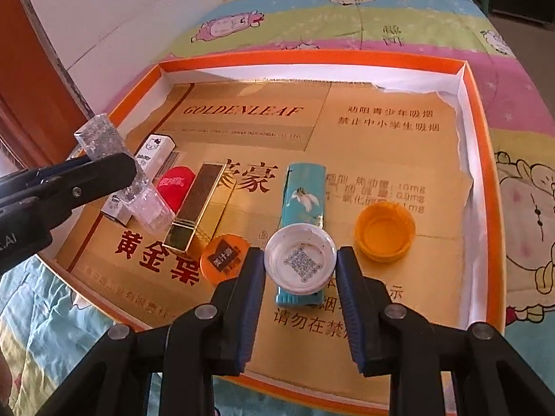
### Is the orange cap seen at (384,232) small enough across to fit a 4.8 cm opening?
Yes.

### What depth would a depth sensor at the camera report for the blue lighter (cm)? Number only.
15.4

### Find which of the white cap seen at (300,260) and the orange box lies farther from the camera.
orange box

